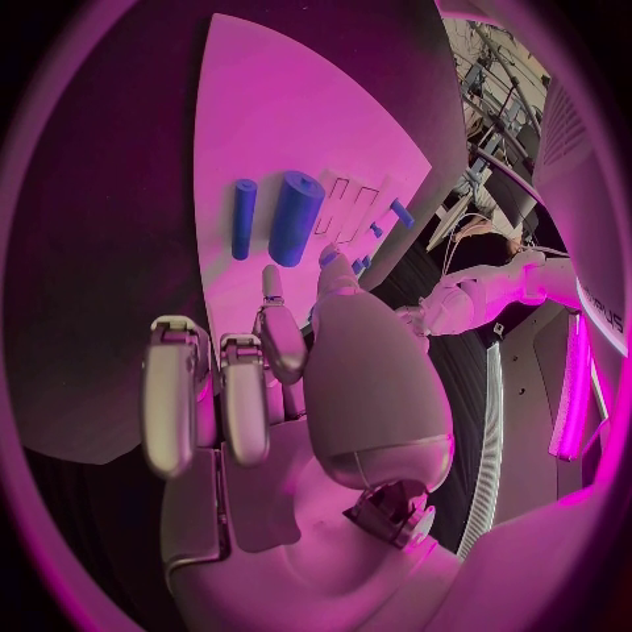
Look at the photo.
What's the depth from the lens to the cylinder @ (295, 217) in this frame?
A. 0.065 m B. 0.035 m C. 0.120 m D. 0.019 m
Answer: C
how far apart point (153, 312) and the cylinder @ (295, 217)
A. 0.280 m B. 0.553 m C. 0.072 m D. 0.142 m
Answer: D
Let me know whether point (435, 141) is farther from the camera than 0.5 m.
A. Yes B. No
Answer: B
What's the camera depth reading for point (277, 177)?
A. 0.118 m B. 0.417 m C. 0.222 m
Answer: A
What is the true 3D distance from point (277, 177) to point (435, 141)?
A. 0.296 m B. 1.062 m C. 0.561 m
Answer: A
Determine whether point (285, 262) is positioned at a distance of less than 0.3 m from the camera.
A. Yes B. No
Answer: A
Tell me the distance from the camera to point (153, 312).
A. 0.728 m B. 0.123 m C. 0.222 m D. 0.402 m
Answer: B
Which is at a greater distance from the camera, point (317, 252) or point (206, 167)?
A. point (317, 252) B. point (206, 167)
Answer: A
